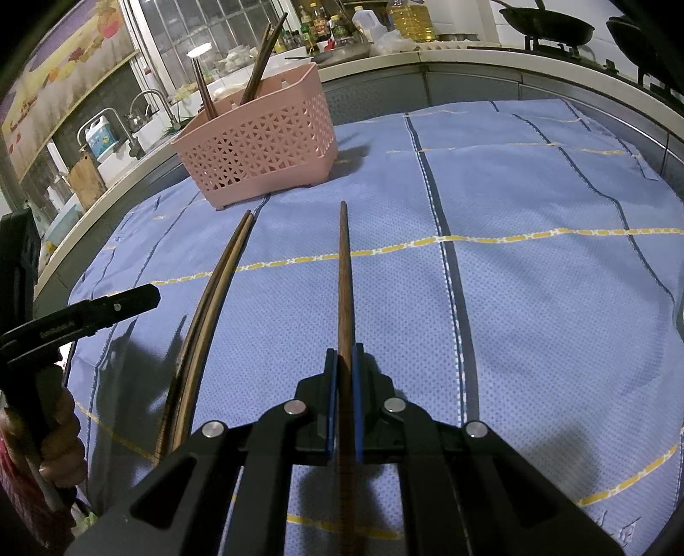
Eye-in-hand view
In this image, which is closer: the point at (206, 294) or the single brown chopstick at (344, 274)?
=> single brown chopstick at (344, 274)
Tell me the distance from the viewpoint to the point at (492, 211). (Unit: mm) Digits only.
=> 157
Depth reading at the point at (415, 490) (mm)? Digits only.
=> 45
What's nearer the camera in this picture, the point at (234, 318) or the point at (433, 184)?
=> point at (234, 318)
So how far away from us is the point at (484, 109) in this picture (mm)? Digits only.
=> 303
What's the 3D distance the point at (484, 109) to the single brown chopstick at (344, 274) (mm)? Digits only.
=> 390
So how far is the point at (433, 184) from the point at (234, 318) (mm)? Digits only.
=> 182
